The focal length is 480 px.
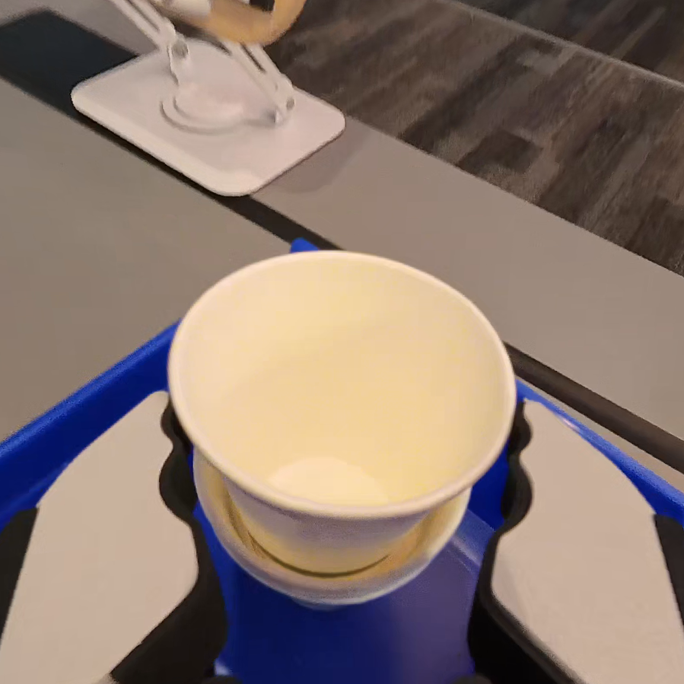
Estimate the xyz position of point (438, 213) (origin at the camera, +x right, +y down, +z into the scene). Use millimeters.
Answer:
(84, -101, 438)

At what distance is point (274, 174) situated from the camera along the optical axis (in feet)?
1.487

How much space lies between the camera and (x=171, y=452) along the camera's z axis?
9.6cm

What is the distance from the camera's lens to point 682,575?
68mm

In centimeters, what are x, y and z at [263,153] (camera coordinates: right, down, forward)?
(-6.9, -15.9, 47.1)

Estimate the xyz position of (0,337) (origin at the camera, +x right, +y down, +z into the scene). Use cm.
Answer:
(-22.8, 0.3, 33.0)

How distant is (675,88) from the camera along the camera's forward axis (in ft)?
7.345

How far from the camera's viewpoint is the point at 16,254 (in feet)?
1.247

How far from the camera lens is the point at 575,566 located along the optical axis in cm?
6.9

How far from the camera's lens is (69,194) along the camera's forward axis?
427mm

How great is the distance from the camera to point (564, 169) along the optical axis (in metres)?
1.812

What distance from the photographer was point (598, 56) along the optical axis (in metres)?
2.388
